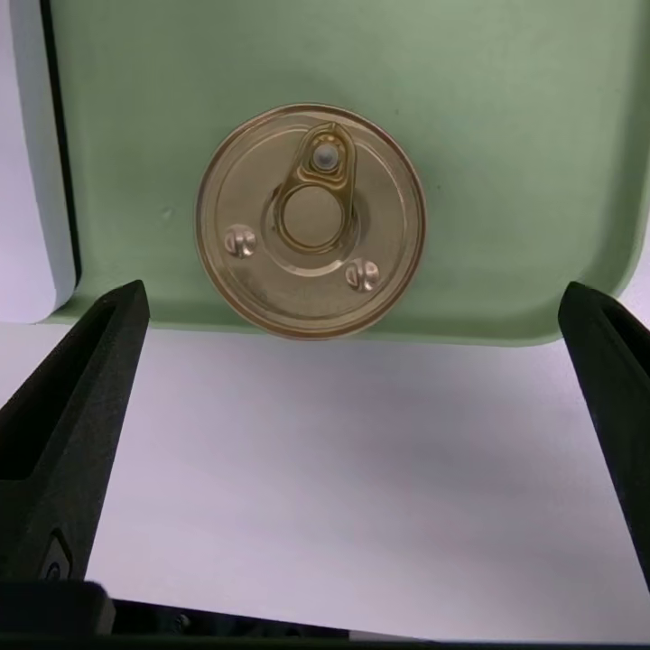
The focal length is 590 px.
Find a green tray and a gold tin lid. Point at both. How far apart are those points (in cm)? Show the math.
Green tray: pixel (515, 87), depth ≈ 17.7 cm
Gold tin lid: pixel (310, 204), depth ≈ 16.3 cm
Difference across the image ≈ 7.3 cm
Depth difference = 17.7 - 16.3 = 1.4 cm
Total distance = √(difference across the image² + depth difference²) = √(7.3² + 1.4²) = 7.4 cm
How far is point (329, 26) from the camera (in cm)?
18.0
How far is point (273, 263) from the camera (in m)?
0.169
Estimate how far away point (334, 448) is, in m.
0.228
